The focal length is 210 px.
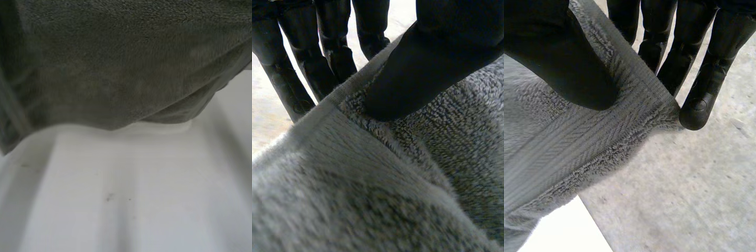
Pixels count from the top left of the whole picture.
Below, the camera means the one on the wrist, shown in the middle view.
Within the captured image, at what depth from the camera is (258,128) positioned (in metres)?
0.691

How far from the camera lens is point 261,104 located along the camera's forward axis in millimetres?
708

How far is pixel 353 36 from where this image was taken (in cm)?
79.4

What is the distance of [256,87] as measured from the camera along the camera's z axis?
2.357 ft

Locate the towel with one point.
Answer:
(379, 199)

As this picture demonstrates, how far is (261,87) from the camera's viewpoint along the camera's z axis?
0.720 meters
